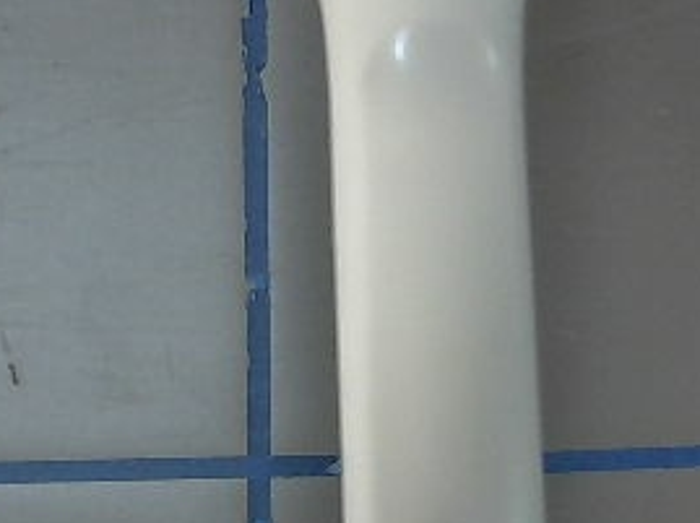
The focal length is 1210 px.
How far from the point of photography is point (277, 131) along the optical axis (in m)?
0.487

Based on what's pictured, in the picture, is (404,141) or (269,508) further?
(269,508)

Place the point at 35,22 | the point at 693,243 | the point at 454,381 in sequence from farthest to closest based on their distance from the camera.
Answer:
the point at 693,243
the point at 35,22
the point at 454,381

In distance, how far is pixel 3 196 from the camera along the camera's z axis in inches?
19.19

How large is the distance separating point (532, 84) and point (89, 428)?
0.769 ft

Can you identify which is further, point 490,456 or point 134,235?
point 134,235

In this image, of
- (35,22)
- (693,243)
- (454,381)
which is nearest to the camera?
(454,381)

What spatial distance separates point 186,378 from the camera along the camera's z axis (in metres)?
0.511

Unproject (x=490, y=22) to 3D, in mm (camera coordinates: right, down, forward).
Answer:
(17, -29, 144)

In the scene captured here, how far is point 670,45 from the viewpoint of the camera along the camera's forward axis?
1.595 ft

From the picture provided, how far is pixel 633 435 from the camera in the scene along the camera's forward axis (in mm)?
528

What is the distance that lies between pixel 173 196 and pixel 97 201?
1.20 inches

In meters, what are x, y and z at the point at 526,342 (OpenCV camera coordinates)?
(0.021, 0.010, 0.145)

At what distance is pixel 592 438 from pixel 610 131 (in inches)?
5.30

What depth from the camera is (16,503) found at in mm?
521

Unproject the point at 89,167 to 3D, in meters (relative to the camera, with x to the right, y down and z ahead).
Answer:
(-0.105, -0.038, 0.486)

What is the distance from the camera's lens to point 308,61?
481 mm

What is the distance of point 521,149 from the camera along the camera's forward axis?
147 mm

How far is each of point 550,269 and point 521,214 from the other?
367mm

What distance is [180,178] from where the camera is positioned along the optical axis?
489 millimetres

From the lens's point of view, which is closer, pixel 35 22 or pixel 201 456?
pixel 35 22

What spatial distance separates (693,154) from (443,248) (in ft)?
1.255

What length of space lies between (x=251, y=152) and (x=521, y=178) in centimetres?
34.9
